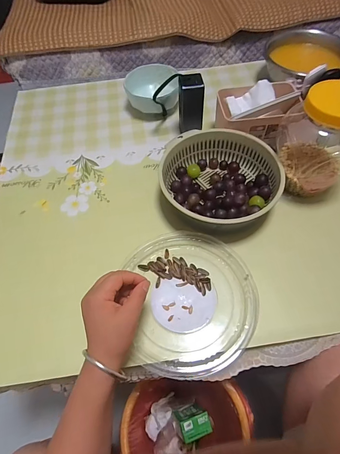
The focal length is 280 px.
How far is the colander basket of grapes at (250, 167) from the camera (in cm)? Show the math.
Opposite edges: (158, 179), (285, 179)
Physical size ≈ 25.0 cm
Size in the image = 285 - 158 = 127 px
Distance = focal length * physical size / size in the image = 280 * 25.0 / 127 = 55.1 cm
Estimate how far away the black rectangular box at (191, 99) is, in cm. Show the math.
Opposite edges: (191, 74), (192, 130)
Physical size ≈ 12.4 cm
Size in the image = sqrt((192 - 191)^2 + (130 - 74)^2) = 56 px
Distance = focal length * physical size / size in the image = 280 * 12.4 / 56 = 62.0 cm
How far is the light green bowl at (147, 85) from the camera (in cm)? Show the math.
Opposite edges: (123, 88), (178, 88)
Physical size ≈ 14.0 cm
Size in the image = 178 - 123 = 55 px
Distance = focal length * physical size / size in the image = 280 * 14.0 / 55 = 71.3 cm
